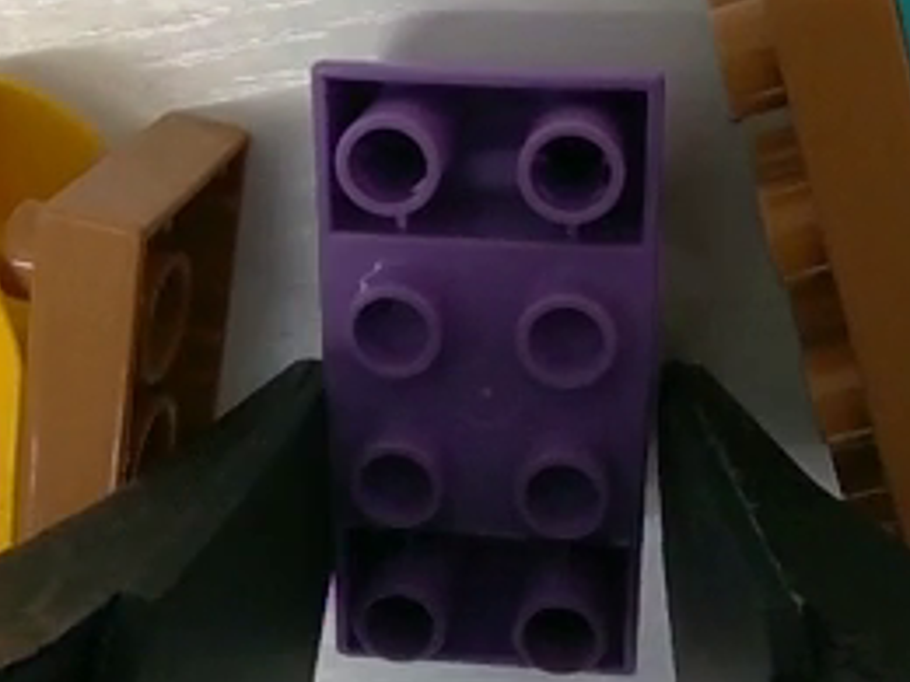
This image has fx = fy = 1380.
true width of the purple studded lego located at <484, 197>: 3cm.
